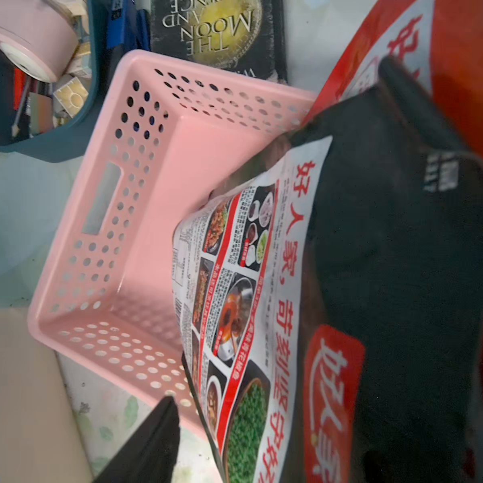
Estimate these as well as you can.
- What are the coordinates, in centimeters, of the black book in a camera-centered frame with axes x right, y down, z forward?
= -3.4, -21.8, 29.4
